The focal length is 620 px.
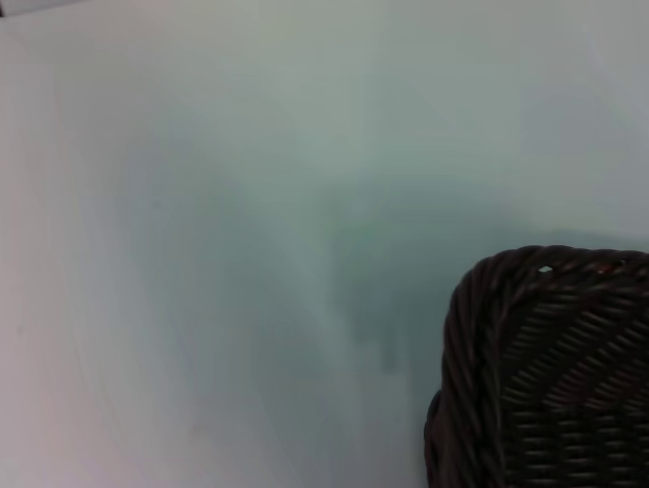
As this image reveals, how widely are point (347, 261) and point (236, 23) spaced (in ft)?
0.493

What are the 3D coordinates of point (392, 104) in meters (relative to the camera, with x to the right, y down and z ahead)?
(0.038, -0.077, 0.347)

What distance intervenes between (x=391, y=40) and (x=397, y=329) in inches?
6.88

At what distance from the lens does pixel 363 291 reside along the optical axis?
0.297 meters

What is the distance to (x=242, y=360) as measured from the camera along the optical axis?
0.888ft

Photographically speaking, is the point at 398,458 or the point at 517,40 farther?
the point at 517,40

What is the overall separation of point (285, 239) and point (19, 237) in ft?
0.382

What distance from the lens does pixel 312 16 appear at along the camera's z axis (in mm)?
360

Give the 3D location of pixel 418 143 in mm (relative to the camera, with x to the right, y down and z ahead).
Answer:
(51, -55, 340)

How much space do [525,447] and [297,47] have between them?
0.234 metres

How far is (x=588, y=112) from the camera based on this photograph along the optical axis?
376 millimetres

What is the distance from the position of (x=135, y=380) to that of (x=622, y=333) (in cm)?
20.2

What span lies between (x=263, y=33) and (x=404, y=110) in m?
0.089

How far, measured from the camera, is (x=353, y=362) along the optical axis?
28.1 cm

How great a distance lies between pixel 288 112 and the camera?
32.9 centimetres

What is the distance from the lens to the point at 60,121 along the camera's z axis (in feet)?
0.980

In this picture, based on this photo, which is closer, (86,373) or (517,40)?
(86,373)

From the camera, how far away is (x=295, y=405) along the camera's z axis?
0.268m

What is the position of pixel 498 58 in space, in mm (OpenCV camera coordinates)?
(104, -111, 378)

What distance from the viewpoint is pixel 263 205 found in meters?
0.304
